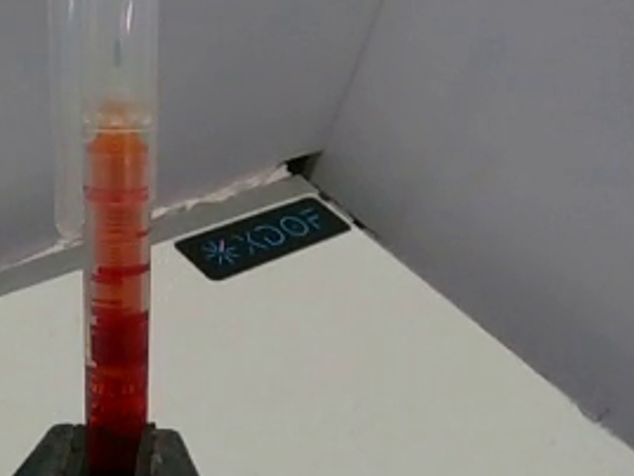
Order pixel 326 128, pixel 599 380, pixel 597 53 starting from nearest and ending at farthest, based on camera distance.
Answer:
pixel 597 53 → pixel 599 380 → pixel 326 128

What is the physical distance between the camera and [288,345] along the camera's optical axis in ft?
1.46

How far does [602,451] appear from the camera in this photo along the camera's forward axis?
18.15 inches

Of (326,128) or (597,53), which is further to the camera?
(326,128)

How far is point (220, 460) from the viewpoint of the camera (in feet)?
1.23

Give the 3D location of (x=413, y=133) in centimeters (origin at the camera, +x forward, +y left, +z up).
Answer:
(56.8, -5.4, 5.9)

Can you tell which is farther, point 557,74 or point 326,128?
point 326,128

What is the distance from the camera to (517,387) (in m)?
0.48

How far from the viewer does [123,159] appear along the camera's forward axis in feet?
0.41

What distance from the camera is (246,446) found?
386 mm

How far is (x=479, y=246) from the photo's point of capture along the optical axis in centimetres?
55.6

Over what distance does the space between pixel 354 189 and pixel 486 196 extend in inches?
3.67

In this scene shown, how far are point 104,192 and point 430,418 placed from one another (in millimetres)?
335

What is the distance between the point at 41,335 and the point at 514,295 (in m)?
0.28

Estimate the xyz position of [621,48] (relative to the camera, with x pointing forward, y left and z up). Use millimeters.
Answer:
(482, -141, 88)

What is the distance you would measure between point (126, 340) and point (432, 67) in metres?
0.44

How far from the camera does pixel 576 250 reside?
517mm

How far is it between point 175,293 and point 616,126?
0.23 m

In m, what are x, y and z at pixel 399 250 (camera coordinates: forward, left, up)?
(0.593, -0.049, -0.009)

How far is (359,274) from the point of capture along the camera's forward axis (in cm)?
51.0

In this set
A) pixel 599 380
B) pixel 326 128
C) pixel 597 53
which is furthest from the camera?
pixel 326 128

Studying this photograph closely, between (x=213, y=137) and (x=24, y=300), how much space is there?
0.523 feet
